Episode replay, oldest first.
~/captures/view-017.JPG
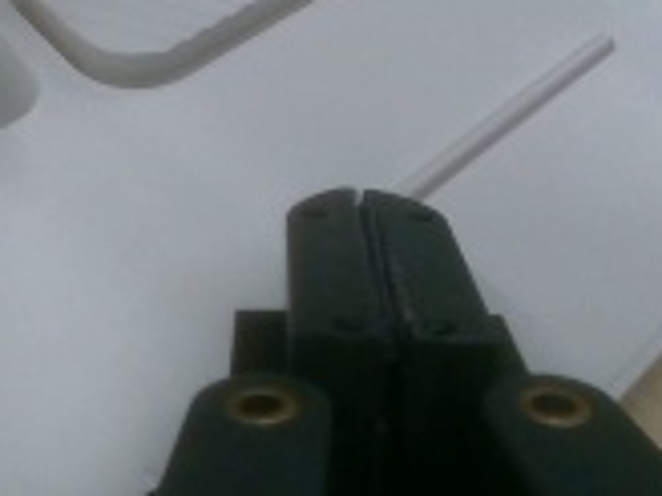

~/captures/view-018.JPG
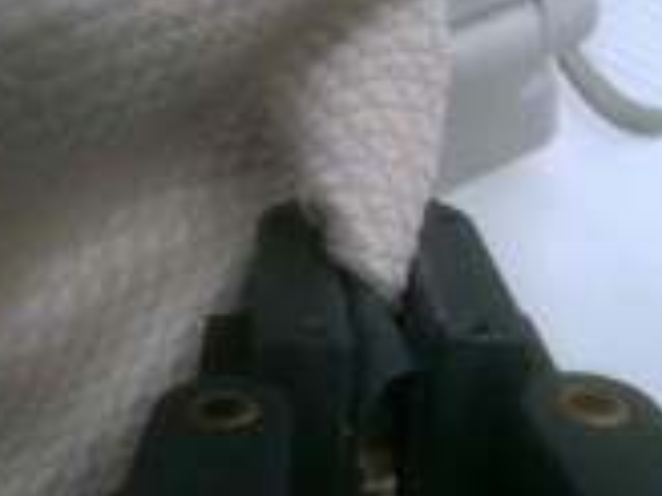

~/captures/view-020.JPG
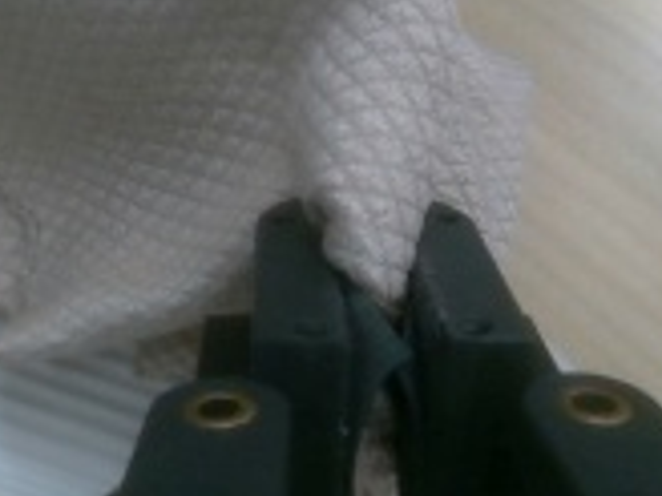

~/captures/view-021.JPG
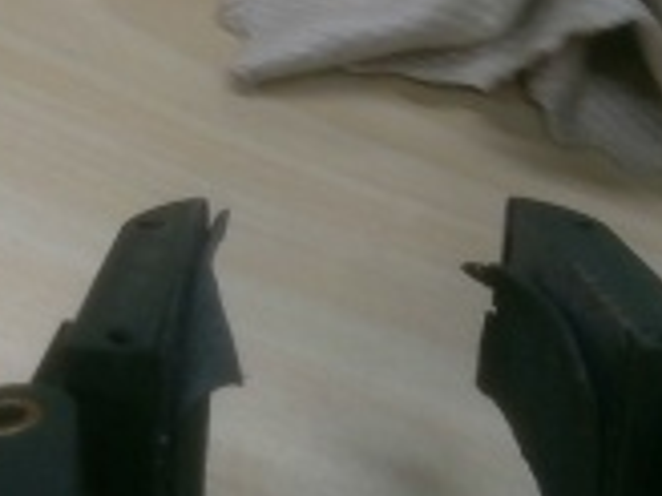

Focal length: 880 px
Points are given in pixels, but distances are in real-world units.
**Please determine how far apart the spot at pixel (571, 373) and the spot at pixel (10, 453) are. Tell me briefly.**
roughly 48 millimetres

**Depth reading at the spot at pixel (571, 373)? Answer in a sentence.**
It's about 80 millimetres away.

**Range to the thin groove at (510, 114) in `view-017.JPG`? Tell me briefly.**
Roughly 137 millimetres.

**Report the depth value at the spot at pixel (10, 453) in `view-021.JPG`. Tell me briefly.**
62 millimetres, roughly.

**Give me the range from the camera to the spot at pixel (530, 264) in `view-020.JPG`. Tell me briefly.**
About 185 millimetres from the camera.

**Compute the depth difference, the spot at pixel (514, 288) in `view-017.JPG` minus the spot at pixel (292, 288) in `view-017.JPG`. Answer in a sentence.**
The spot at pixel (514, 288) in `view-017.JPG` is farther by 40 millimetres.

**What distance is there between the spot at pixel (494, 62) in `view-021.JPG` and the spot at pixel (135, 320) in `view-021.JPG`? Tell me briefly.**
About 109 millimetres apart.

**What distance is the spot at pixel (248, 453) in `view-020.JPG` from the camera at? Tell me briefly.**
Close to 63 millimetres.

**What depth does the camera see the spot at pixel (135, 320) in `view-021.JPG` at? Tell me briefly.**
Maybe 73 millimetres.

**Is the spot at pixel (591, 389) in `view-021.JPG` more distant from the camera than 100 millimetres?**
no

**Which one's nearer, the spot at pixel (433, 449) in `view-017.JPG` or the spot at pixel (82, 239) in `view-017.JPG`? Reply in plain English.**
The spot at pixel (433, 449) in `view-017.JPG`, by the look of it.

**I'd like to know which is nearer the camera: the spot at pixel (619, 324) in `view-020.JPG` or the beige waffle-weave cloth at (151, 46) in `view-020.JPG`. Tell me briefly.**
The beige waffle-weave cloth at (151, 46) in `view-020.JPG`.

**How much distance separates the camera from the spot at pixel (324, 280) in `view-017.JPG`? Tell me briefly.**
Approximately 83 millimetres.

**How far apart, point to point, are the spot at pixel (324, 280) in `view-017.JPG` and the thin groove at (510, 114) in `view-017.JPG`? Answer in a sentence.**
The distance is about 65 millimetres.

